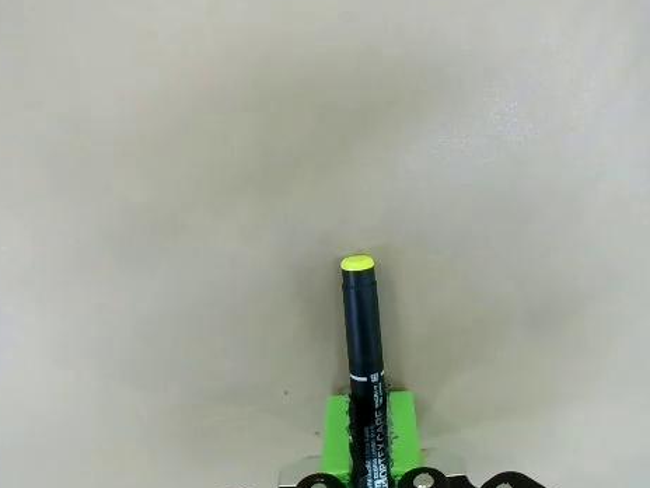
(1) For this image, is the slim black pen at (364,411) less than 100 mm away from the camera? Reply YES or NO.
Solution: NO
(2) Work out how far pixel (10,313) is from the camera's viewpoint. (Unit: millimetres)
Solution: 167 mm
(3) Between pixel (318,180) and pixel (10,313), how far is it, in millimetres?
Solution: 128 mm
